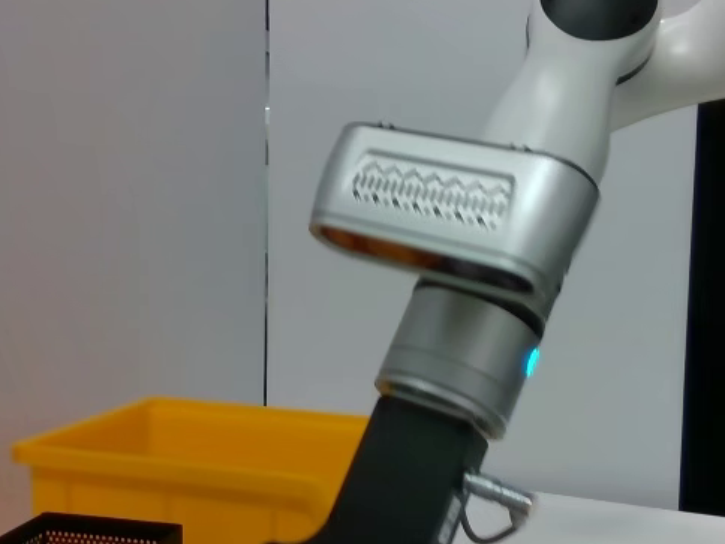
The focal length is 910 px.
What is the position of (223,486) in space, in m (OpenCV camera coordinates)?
(-0.071, 0.110, 0.465)

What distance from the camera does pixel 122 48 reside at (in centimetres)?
69.9

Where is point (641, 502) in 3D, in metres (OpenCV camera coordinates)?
(0.252, 0.209, 0.822)

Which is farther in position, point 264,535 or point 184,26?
point 184,26

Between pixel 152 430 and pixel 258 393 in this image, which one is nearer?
pixel 152 430

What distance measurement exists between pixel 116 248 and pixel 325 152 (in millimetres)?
265

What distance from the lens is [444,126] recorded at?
0.856m

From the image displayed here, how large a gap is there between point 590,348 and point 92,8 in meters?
0.503

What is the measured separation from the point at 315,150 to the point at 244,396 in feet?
0.823

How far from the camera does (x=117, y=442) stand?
0.586 metres

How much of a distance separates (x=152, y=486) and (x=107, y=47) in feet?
1.155

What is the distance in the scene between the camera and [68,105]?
646 millimetres

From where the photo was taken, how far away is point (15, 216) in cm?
60.1

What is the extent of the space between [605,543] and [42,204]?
48.3 centimetres

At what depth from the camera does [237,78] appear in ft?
2.814

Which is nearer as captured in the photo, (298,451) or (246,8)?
(298,451)

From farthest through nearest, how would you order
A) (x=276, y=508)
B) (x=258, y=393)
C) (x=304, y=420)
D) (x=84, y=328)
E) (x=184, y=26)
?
(x=258, y=393), (x=184, y=26), (x=84, y=328), (x=304, y=420), (x=276, y=508)

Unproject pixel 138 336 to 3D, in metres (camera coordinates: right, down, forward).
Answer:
(-0.178, 0.051, 0.726)

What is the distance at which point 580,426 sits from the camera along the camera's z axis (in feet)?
2.736

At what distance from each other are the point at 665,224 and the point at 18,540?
0.597 metres

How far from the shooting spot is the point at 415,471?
1.085 ft

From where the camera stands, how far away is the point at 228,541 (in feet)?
1.548

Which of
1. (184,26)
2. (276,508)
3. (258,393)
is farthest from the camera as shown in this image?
(258,393)
